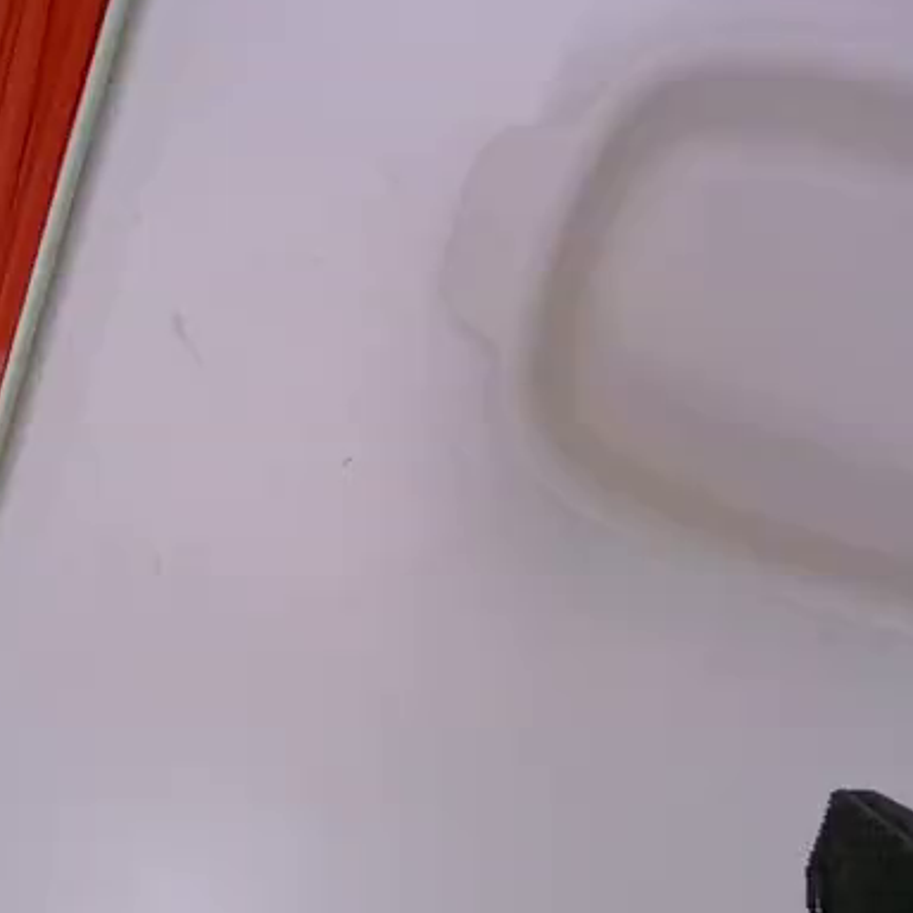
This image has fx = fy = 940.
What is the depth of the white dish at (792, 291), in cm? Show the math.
True size ≈ 14.3 cm
Edge pixels: (753, 558), (869, 58)
Size in the image = sqrt((869 - 753)^2 + (558 - 58)^2) = 513 px
Depth = focal length * true size / size in the image = 940 * 14.3 / 513 = 26.2 cm
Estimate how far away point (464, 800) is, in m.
0.32
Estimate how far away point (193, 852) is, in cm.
34.3
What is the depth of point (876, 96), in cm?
25.6
